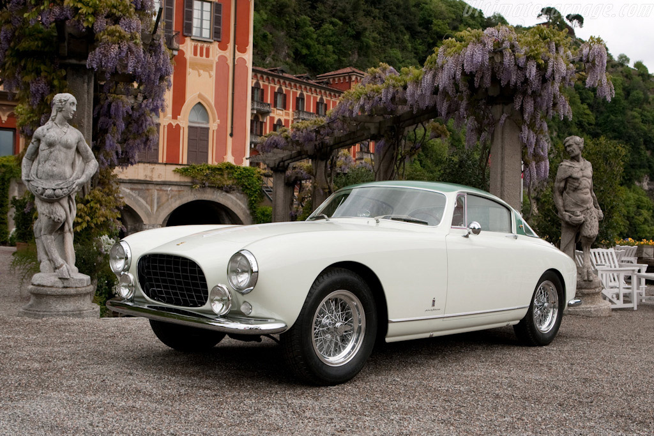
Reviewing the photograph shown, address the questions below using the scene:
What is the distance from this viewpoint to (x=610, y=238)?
55.5 feet

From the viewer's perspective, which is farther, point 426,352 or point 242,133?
point 242,133

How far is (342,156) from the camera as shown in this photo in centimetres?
2658

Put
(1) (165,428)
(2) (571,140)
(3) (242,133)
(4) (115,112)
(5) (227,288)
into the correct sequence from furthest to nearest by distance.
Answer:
(3) (242,133) > (4) (115,112) > (2) (571,140) > (5) (227,288) > (1) (165,428)

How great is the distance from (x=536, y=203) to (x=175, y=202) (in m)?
16.2

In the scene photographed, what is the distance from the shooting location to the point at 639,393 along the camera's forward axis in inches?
168

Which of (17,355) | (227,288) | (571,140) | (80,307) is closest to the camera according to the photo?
(227,288)

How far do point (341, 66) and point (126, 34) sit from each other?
68.9m

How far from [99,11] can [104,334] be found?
480cm

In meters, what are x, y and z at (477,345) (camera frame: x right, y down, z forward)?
(1.35, 1.15, 5.98)

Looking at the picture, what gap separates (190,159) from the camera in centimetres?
3106

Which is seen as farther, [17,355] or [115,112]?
[115,112]

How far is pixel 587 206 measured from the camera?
29.5ft

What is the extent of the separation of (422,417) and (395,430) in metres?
0.30

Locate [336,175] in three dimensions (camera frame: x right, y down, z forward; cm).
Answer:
(37, -161, 2506)

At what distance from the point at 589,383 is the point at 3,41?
8.74 metres

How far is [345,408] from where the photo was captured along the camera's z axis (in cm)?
364

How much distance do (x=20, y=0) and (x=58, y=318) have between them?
4.87 meters

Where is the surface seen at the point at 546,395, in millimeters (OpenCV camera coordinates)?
(1346, 1090, 4086)

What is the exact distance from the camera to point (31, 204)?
10.0m

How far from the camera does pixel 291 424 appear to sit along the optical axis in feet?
10.8

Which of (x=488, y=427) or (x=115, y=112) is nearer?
(x=488, y=427)

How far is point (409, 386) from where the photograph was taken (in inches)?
166
